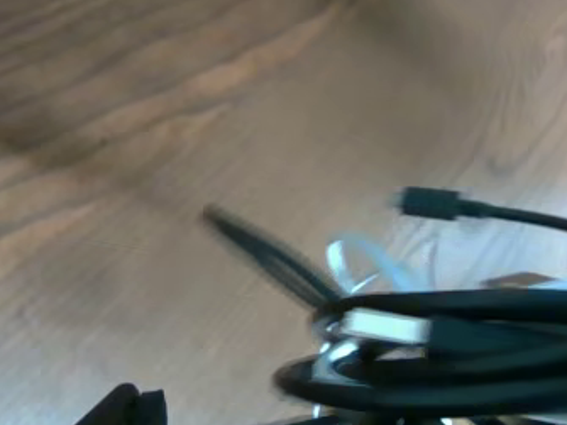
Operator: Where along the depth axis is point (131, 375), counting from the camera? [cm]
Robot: Estimated at 25.4 cm.
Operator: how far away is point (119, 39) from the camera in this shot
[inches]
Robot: Depth: 11.1 in.
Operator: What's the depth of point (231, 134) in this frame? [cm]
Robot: Roughly 32.0 cm from the viewpoint.
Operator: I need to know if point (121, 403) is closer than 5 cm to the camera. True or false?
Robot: false
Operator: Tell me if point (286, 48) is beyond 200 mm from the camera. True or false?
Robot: true
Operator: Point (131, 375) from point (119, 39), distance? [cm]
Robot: My estimate is 16.8 cm.
